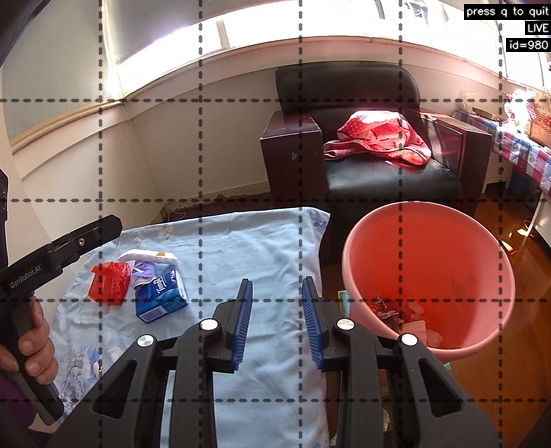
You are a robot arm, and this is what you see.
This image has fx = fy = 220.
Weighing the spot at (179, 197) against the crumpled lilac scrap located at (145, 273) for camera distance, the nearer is the crumpled lilac scrap located at (145, 273).
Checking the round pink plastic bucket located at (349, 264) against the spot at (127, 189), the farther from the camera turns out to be the spot at (127, 189).
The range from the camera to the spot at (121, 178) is 108.0 cm.
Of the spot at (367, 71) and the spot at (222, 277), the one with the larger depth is the spot at (367, 71).
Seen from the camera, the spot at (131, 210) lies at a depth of 116.7 cm.
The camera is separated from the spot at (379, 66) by 86.1 cm.
